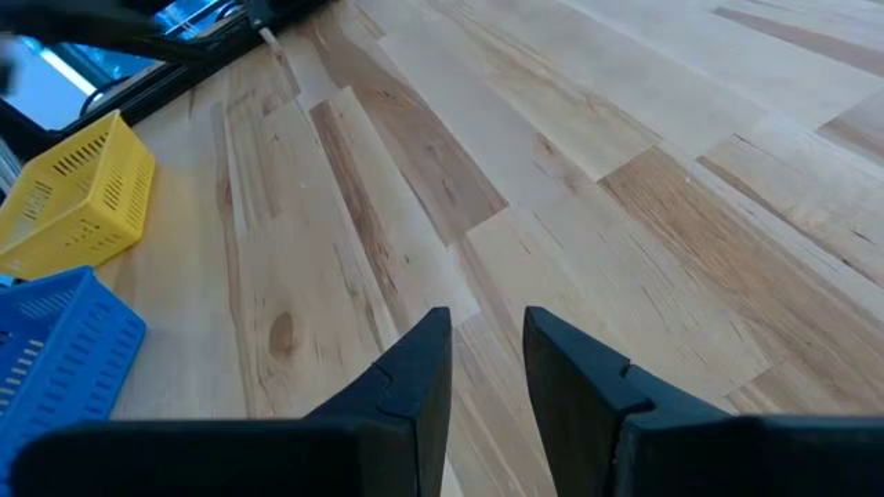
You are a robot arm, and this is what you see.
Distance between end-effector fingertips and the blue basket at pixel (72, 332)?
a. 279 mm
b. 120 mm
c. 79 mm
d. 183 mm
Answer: a. 279 mm
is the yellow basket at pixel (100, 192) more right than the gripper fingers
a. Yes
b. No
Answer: b. No
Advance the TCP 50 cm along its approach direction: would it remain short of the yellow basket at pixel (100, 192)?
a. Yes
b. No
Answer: b. No
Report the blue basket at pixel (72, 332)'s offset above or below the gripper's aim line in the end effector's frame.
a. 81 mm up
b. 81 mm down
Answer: b. 81 mm down
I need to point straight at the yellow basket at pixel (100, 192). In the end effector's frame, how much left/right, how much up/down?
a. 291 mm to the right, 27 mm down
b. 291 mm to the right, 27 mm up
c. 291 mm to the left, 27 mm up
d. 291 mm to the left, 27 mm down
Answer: d. 291 mm to the left, 27 mm down
